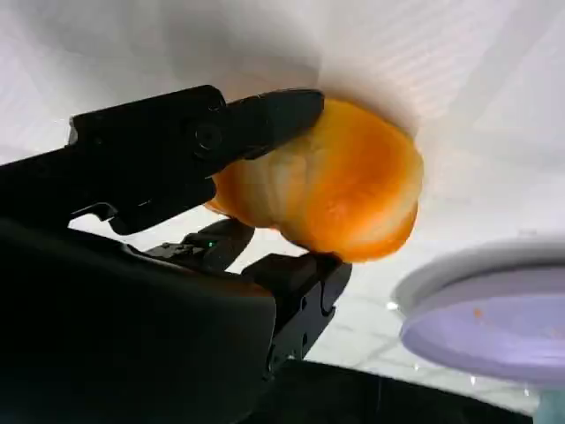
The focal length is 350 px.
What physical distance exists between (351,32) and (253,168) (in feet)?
0.189

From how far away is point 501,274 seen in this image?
200 mm

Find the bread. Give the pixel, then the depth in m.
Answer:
(331, 199), 0.122 m

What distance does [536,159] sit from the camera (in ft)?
0.458

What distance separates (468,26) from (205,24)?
0.088 m

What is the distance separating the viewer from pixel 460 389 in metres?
0.483

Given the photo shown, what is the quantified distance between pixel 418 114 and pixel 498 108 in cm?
2.7

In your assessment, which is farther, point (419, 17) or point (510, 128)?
point (510, 128)

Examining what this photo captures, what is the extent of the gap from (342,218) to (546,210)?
0.110 m

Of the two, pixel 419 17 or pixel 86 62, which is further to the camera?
pixel 86 62

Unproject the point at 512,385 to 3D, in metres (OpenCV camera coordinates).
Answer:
(0.274, 0.204, 0.409)

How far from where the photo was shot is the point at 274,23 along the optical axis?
11.9cm

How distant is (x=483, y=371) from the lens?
1.008 ft

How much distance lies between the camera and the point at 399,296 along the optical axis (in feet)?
0.875

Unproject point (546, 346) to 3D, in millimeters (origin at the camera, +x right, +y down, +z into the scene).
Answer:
(210, 105, 273)

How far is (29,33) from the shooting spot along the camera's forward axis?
0.467 ft

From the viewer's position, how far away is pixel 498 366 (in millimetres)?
306

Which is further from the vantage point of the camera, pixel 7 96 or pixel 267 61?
pixel 7 96
